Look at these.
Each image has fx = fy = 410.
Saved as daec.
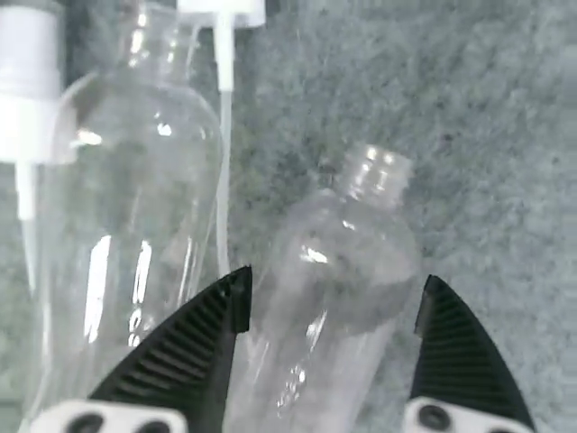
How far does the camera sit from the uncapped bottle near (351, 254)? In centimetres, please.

13.8 centimeters.

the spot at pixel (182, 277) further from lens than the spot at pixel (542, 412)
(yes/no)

No.

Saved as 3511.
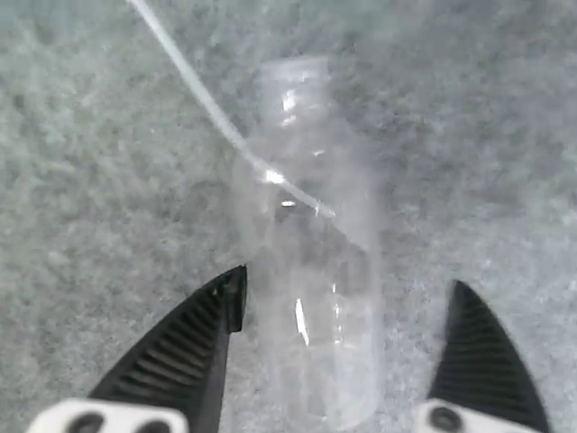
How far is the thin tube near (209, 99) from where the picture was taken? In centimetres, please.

12.7 centimeters.

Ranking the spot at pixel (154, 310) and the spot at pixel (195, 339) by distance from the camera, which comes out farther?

The spot at pixel (154, 310).

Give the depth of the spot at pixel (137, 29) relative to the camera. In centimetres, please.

11.9 centimeters.

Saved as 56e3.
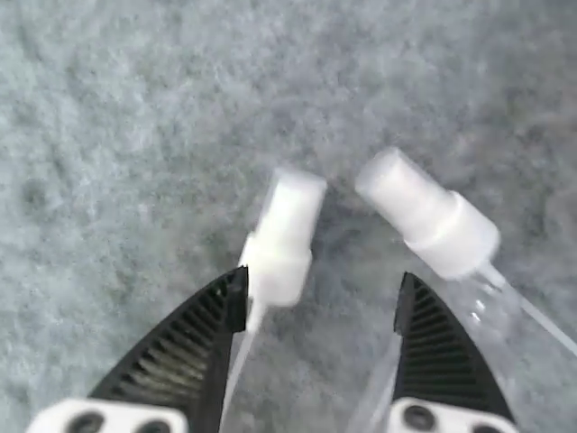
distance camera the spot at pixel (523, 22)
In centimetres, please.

12.6 centimeters.

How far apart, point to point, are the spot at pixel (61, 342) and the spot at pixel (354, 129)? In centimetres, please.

14.3 centimeters.

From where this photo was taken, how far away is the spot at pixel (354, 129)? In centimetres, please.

13.7 centimeters.

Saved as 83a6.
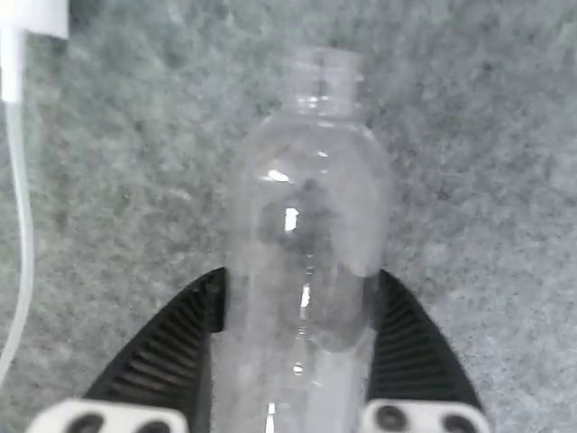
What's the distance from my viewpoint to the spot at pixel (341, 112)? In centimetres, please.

11.4 centimeters.

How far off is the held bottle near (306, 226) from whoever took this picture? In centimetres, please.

12.0 centimeters.

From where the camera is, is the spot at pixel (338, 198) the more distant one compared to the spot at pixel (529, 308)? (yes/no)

No.

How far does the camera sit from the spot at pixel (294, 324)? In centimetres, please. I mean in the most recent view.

12.9 centimeters.

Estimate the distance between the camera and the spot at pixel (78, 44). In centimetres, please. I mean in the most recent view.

10.7 centimeters.

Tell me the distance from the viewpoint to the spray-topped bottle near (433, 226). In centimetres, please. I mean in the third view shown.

11.9 centimeters.

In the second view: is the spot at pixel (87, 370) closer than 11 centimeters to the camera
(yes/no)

No.

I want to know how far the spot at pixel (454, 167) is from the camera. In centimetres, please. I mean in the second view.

14.2 centimeters.

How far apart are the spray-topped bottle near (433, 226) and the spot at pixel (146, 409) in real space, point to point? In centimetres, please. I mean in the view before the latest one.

8.7 centimeters.

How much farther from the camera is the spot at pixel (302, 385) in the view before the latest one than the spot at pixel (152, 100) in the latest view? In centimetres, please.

4.2 centimeters.

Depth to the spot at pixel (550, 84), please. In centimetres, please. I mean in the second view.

13.6 centimeters.

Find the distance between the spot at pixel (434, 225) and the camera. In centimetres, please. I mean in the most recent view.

13.3 centimeters.

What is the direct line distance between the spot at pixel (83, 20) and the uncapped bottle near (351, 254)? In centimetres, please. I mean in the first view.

10.7 centimeters.

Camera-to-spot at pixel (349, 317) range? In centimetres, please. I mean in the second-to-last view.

14.9 centimeters.

